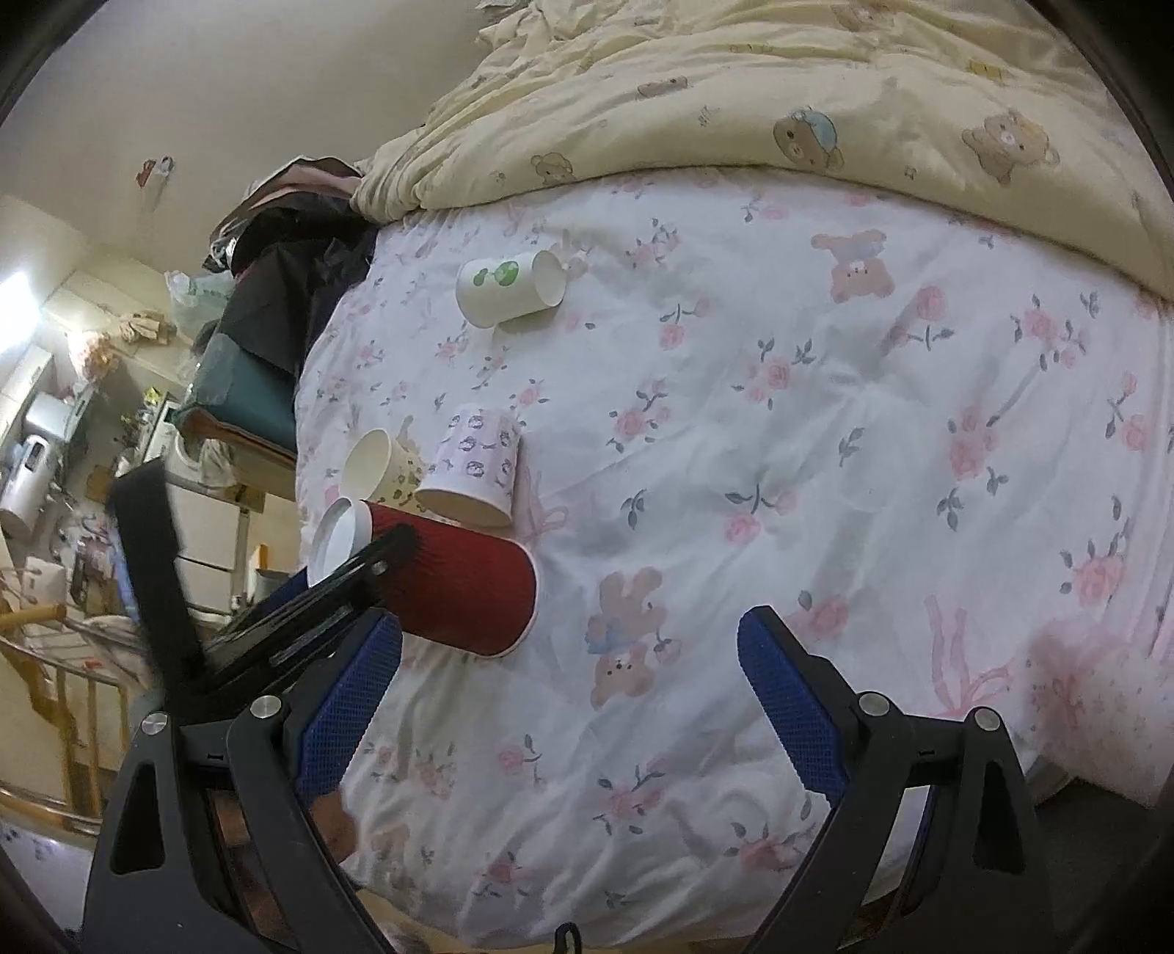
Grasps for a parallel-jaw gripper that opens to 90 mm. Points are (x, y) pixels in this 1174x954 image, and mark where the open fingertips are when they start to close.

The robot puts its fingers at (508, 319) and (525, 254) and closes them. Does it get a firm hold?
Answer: Yes

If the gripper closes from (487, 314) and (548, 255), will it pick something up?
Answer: No

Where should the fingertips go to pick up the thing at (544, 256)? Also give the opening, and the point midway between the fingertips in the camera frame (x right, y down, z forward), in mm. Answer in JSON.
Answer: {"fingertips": [[491, 329], [525, 250]], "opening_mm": 88, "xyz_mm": [-54, -179, 375]}

